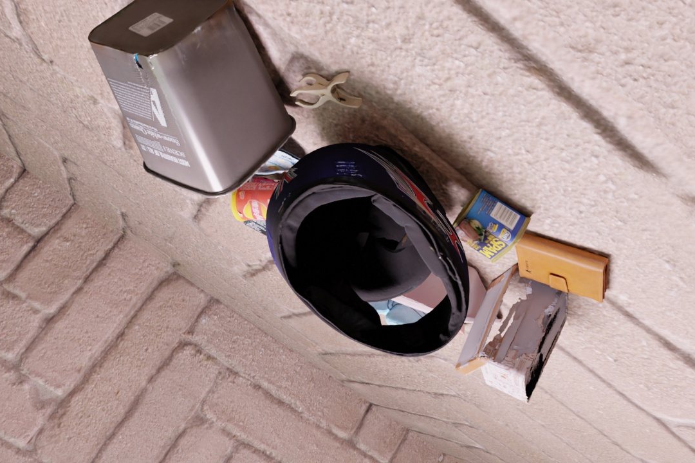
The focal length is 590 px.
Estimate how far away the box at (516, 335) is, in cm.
96.9
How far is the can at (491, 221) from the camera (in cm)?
84.9
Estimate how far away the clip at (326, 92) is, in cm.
79.9
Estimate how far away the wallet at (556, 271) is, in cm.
86.6
